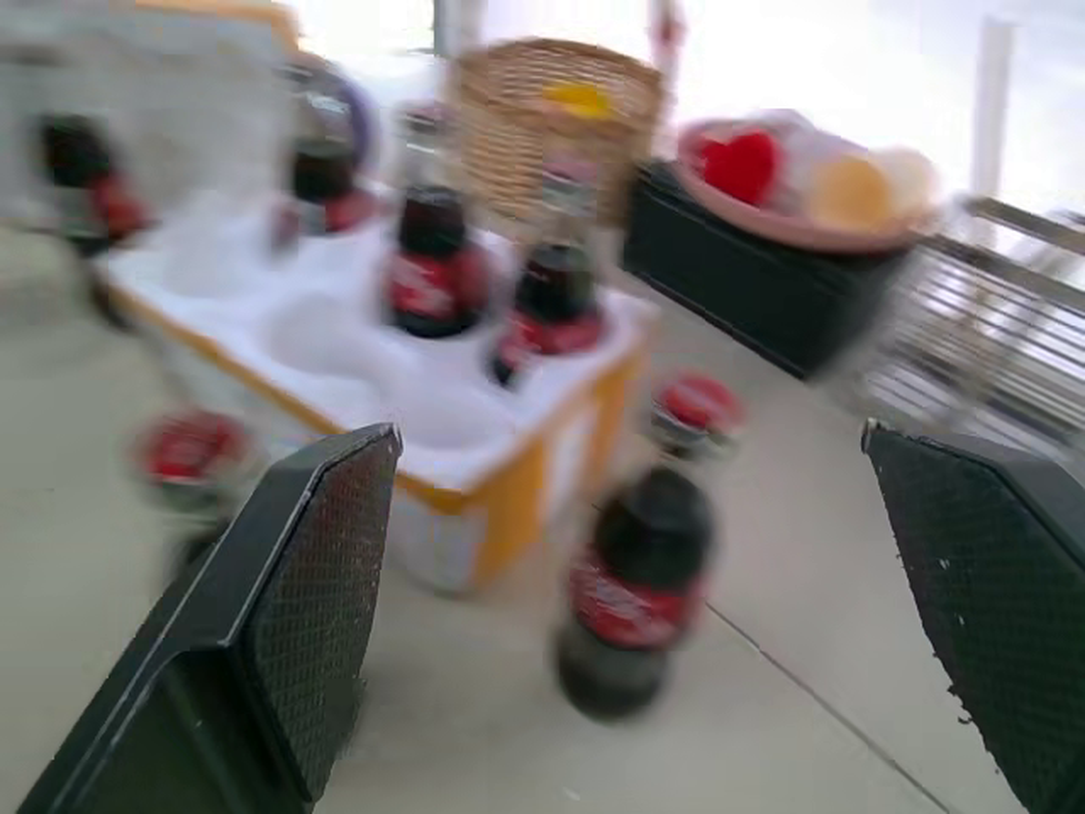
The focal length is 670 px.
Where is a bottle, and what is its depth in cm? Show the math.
Pixel: (638, 575)
Opposite edges: (598, 522), (706, 575)
Span in the image = √((706 − 598)² + (575 − 522)²) = 120 px
Real span ≈ 4.4 cm
Distance = focal length × real span / span in the image = 670 × 4.4 / 120 = 24.6 cm
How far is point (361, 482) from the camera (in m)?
0.087
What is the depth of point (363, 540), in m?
0.087
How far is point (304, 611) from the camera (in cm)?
6.7
